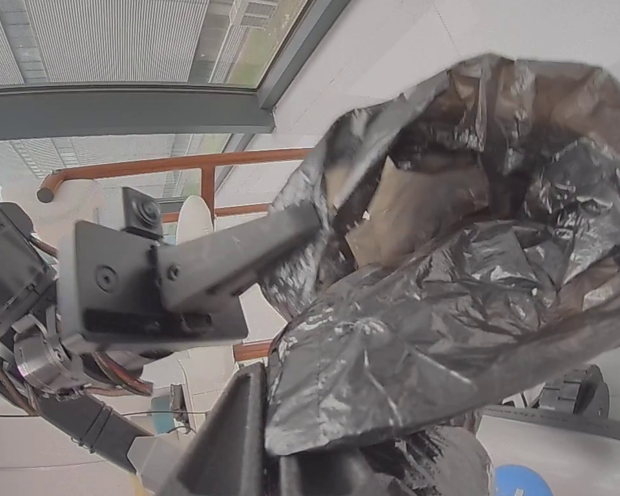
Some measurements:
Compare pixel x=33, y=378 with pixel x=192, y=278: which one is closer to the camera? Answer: pixel x=192, y=278
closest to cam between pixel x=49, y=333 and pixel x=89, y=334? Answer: pixel x=89, y=334
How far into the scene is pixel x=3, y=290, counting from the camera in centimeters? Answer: 13.9
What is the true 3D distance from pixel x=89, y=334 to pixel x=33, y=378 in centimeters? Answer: 11.7
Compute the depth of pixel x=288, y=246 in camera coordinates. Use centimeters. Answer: 12.6
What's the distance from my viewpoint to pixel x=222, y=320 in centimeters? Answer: 16.7
